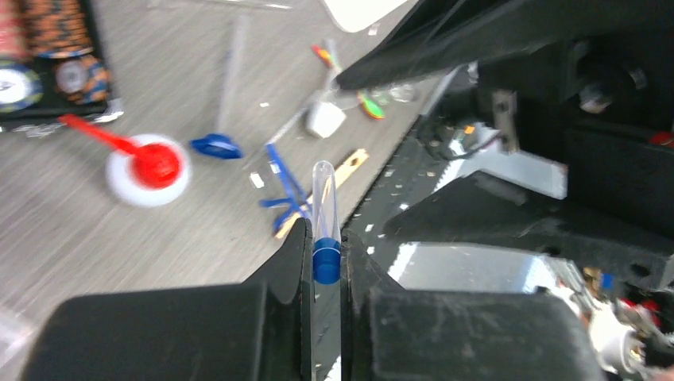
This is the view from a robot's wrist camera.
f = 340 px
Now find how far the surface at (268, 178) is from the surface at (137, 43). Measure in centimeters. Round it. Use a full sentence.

The Euclidean distance from the surface at (137, 43) to the surface at (268, 178) measures 20 centimeters.

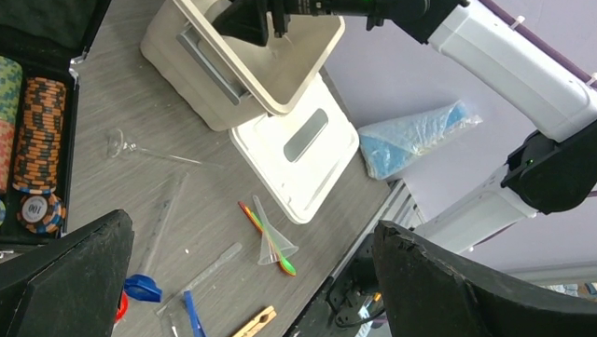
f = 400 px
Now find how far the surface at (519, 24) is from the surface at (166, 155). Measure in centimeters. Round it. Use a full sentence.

The Euclidean distance from the surface at (166, 155) to the surface at (519, 24) measures 44 centimeters.

